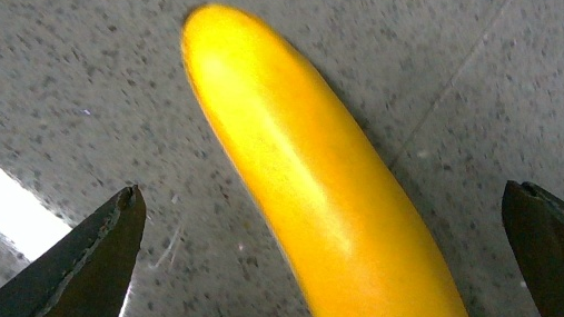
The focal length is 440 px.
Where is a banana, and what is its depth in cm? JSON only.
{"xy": [366, 261], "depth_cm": 10.7}
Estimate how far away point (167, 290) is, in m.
0.140
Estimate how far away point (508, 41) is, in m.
0.169
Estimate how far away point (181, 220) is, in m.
0.146
